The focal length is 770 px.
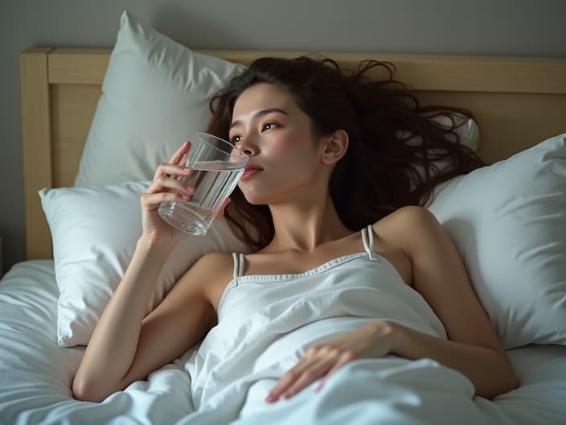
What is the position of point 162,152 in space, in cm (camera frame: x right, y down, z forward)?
(-31, -16, 201)

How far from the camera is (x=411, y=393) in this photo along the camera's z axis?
1.18m

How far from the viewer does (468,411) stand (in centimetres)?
123

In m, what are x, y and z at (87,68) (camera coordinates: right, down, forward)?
(-0.55, -0.40, 2.16)

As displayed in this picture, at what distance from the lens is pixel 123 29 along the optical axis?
2064 millimetres

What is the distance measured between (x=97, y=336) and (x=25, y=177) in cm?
85

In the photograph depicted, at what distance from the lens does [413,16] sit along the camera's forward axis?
7.25ft

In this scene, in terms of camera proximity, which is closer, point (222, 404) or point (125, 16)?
point (222, 404)

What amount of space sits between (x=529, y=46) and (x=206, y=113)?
37.7 inches

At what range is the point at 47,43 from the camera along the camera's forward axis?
2.26 meters

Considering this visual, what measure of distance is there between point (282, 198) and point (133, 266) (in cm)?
37

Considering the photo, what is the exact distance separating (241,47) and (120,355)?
107 centimetres

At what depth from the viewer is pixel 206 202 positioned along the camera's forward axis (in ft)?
4.85

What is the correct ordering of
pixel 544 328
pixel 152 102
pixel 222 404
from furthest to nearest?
pixel 152 102 > pixel 544 328 > pixel 222 404

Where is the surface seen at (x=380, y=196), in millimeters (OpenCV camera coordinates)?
(248, -40, 1959)

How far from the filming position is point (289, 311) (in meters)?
1.47

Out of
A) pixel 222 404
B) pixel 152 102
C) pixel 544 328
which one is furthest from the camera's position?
pixel 152 102

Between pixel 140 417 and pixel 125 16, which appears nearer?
pixel 140 417

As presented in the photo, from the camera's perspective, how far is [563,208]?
172 cm

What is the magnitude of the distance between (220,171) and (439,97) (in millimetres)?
914

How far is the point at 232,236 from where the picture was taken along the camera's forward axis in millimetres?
1898

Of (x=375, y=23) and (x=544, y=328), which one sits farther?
(x=375, y=23)

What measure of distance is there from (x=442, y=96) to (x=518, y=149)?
0.86ft
